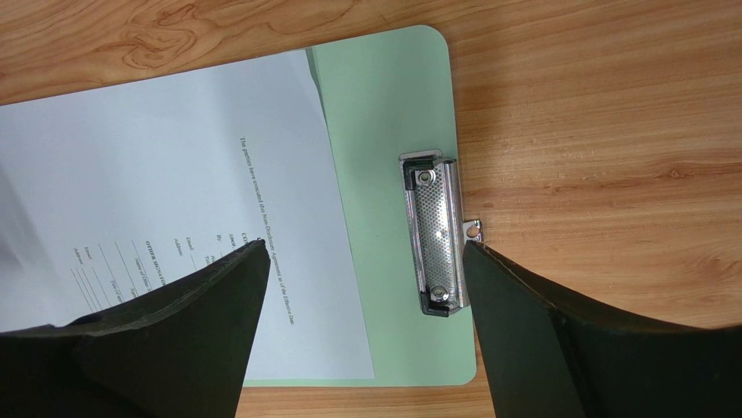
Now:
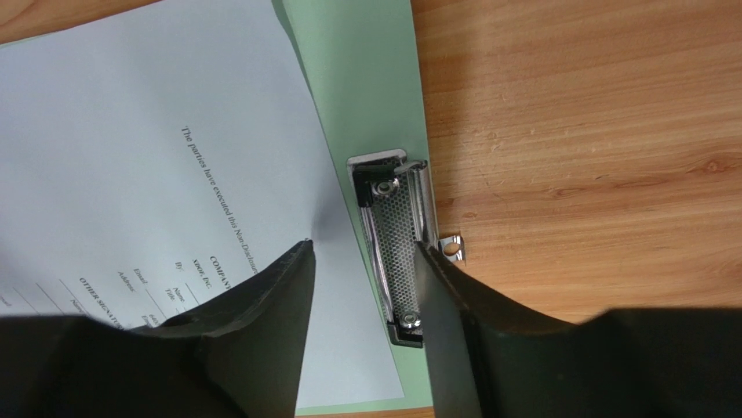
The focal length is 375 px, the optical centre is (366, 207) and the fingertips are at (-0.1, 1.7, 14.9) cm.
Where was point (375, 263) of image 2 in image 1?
[411, 237]
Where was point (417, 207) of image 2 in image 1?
[448, 195]
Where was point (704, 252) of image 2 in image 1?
[680, 247]
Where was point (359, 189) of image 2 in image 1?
[406, 178]
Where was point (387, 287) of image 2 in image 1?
[422, 261]
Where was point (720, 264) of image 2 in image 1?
[697, 259]
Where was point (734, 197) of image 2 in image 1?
[696, 200]
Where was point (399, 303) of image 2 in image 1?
[430, 277]
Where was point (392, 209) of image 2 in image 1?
[430, 195]
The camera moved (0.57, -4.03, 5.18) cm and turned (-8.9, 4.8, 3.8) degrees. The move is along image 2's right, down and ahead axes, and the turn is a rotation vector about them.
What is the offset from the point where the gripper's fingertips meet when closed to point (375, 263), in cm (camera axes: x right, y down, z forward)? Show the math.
Match in image 1: (411, 237)
Lens distortion: small
With the camera's turn undone = (411, 237) rotated by (8.9, -4.8, -3.8) degrees = (379, 177)
Disparity in y = 177 - 263 = -86 px
Pixels from centre = 177 - 207 = -30 px
Depth = (focal length · move down - pixels from centre · move ahead) / disparity = (375 · (-4.03) - (-30) · 5.18) / (-86) = (-1511.25 - (-155.4)) / (-86) = -1355.85 / (-86) = 15.8 cm
Right of the camera = (x - centre x) · depth / focal length = (375 - 366) · 15.8 / 375 = 0.4 cm
Down from the camera = (y - centre y) · depth / focal length = (263 - 207) · 15.8 / 375 = 2.4 cm
Offset = (right, down, depth) - fingertips = (0.4, 2.4, 15.8) - (-0.1, 1.7, 14.9) = (0.5, 0.7, 0.9) cm
Would the fingertips close on that exact spot? maybe
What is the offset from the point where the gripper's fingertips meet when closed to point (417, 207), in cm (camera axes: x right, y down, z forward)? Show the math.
Match in image 1: (448, 195)
Lens distortion: small
With the camera's turn undone = (448, 195) rotated by (8.9, -4.8, -3.8) degrees = (414, 132)
Disparity in y = 132 - 207 = -75 px
Pixels from centre = 132 - 207 = -75 px
Depth = (focal length · move down - pixels from centre · move ahead) / disparity = (375 · (-4.03) - (-75) · 5.18) / (-75) = (-1511.25 - (-388.5)) / (-75) = -1122.75 / (-75) = 15.0 cm
Right of the camera = (x - centre x) · depth / focal length = (417 - 366) · 15.0 / 375 = 2.0 cm
Down from the camera = (y - centre y) · depth / focal length = (207 - 207) · 15.0 / 375 = 0.0 cm
Offset = (right, down, depth) - fingertips = (2.0, 0.0, 15.0) - (-0.1, 1.7, 14.9) = (2.1, -1.7, 0.1) cm
Would the fingertips close on that exact spot? maybe
